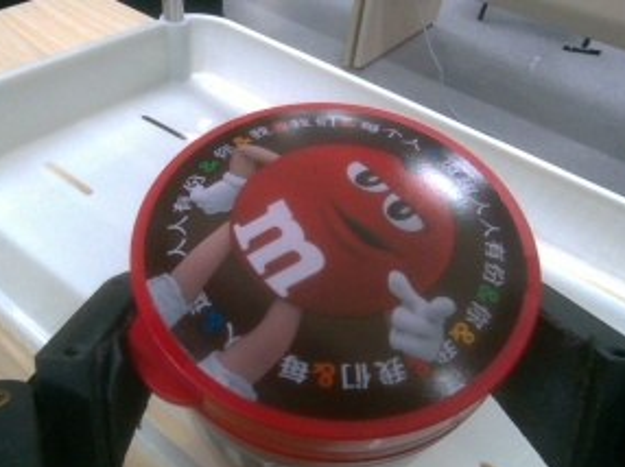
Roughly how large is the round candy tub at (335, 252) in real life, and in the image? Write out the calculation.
Real size: about 6.4 cm
Edge pixels: (192, 142), (456, 424)
Apparent size = sqrt((456 - 192)^2 + (424 - 142)^2) = 386 px
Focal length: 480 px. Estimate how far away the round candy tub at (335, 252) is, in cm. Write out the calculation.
Distance = focal length * real size / apparent size = 480 * 6.4 / 386 = 8.0 cm
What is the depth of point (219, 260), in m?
0.074
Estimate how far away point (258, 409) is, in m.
0.062
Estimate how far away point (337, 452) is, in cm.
6.5
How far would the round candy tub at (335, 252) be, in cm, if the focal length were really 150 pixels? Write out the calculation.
Distance = focal length * real size / apparent size = 150 * 6.4 / 386 = 2.5 cm
